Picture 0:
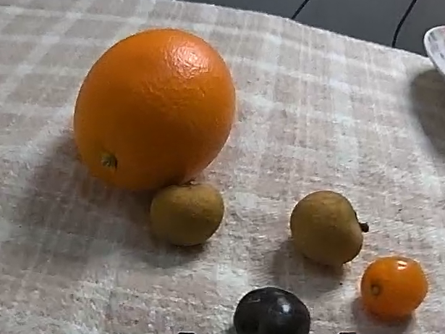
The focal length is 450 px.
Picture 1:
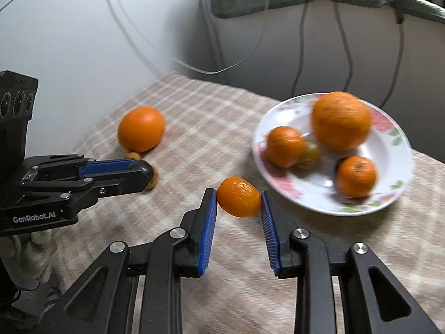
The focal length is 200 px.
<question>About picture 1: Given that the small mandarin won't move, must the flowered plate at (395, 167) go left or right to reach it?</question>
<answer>left</answer>
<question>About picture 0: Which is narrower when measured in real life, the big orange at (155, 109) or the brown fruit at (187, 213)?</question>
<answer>brown fruit</answer>
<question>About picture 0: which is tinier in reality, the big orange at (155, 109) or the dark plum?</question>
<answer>dark plum</answer>
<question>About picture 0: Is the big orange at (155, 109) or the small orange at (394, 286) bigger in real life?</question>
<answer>big orange</answer>
